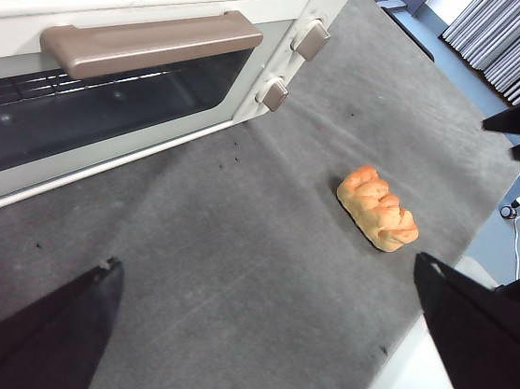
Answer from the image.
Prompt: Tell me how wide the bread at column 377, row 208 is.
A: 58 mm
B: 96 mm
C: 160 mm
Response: A

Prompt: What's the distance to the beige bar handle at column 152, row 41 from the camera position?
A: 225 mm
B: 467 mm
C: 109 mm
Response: A

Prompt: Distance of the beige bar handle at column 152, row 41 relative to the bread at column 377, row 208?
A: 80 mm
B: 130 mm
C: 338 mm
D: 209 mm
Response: C

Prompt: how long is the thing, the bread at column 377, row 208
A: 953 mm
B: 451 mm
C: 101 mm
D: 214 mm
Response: C

